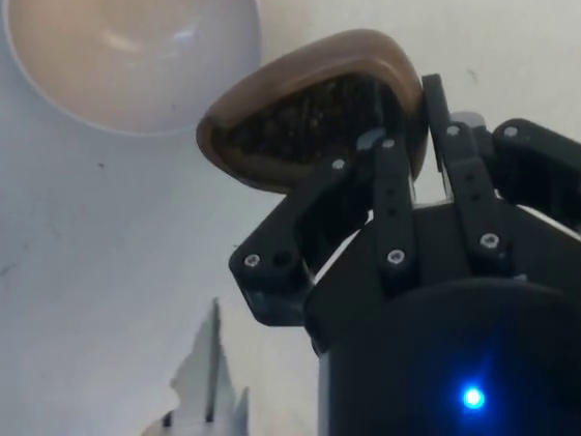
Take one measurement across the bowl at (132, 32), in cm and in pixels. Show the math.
Real span ≈ 11.6 cm
Edge pixels: (7, 37), (260, 37)
Apparent span = 260 - 7 = 253 px
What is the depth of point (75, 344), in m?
0.512
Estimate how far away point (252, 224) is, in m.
0.470
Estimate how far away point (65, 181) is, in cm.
41.4
